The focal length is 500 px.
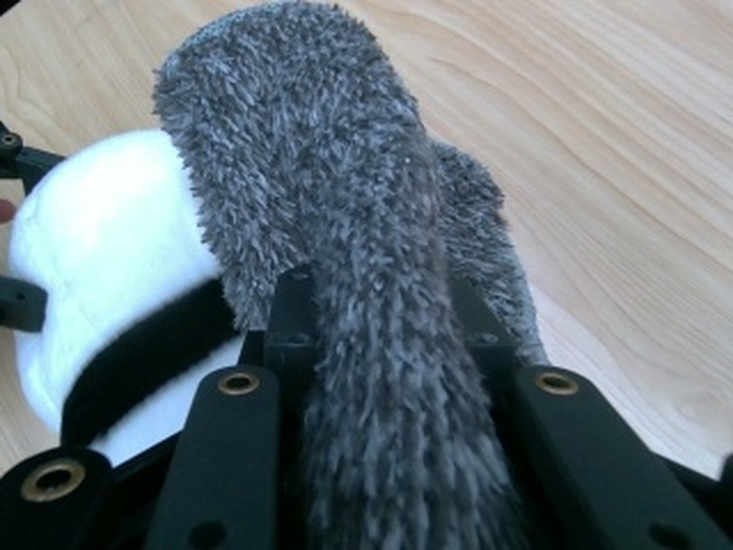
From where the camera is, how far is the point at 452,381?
2.83 inches

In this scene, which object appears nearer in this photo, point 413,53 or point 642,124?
point 642,124

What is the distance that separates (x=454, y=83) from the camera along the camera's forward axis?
280 mm

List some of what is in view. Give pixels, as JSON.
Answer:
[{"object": "cloth", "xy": [324, 173]}]

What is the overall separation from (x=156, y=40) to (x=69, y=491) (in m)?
0.36

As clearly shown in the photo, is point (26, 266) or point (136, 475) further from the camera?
point (26, 266)

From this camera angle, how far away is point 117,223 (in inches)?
6.39

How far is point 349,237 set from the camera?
88 mm

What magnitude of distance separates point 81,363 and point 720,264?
0.844 ft

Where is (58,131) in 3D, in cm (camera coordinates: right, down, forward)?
(-21.1, -9.8, 32.2)

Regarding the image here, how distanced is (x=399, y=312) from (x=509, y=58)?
0.25 meters

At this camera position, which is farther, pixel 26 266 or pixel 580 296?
pixel 580 296

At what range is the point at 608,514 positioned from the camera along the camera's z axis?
0.05 meters

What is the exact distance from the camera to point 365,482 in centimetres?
6.4

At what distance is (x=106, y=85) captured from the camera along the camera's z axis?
32.8 centimetres

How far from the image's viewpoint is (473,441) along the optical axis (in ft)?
0.22

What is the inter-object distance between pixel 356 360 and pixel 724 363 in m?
0.20

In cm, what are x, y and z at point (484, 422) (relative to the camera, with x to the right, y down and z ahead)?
(1.6, 2.1, 7.1)
